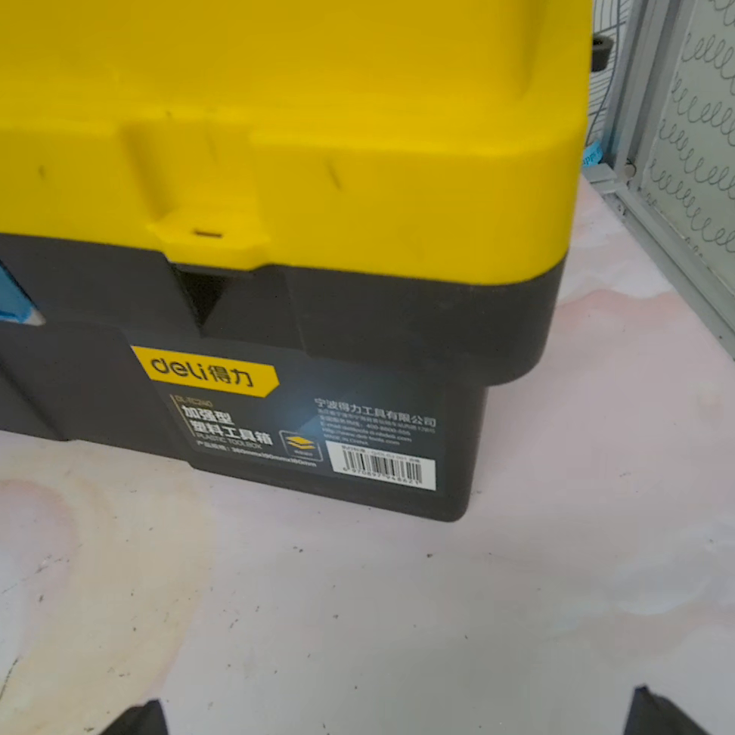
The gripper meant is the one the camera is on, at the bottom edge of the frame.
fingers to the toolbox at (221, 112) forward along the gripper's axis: 6 centimetres
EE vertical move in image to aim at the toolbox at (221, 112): up
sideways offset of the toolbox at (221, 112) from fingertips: 3 centimetres to the left
